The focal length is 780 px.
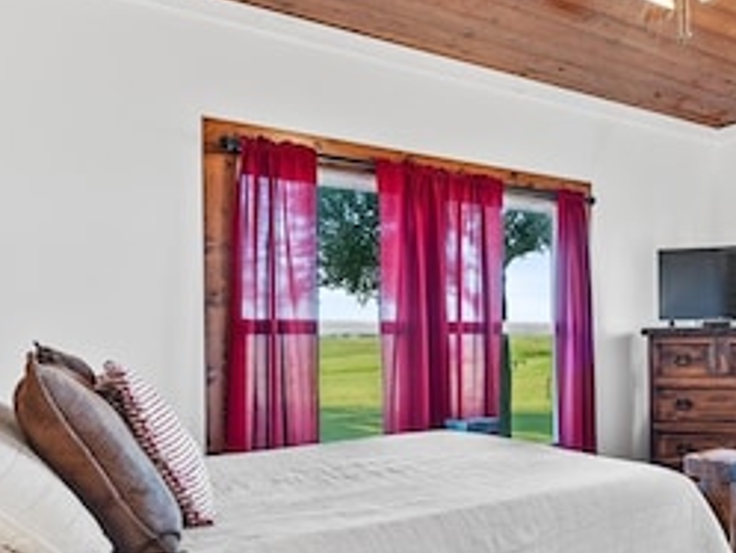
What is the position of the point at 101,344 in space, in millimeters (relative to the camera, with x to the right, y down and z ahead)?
(-934, 270, 3239)

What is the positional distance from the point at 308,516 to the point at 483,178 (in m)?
2.54

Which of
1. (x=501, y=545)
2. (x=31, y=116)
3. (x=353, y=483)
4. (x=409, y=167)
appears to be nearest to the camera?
(x=501, y=545)

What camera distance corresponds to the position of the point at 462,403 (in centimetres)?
380

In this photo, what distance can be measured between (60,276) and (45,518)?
1881mm

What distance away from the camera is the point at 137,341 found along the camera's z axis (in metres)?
3.29

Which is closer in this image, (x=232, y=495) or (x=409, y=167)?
(x=232, y=495)

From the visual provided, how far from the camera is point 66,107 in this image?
328 centimetres

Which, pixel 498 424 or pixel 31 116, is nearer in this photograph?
pixel 31 116

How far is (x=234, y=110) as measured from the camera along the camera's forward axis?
3541 mm

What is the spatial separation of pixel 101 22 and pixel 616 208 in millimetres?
2721

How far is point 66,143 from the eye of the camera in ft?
10.7

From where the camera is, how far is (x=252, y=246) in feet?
11.4

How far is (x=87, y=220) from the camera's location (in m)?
3.27

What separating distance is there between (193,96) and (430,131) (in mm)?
1086

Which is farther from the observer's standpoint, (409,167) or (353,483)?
(409,167)

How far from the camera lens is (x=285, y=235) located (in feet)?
11.6

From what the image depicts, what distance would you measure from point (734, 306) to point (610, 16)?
6.08 ft

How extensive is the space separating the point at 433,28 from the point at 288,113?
738 mm

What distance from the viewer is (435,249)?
12.5ft

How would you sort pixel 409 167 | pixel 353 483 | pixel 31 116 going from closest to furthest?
pixel 353 483
pixel 31 116
pixel 409 167

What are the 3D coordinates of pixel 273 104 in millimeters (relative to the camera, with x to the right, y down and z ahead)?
(-352, -721, 3617)

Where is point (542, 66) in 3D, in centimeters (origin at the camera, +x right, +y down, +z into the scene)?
(91, -106, 396)
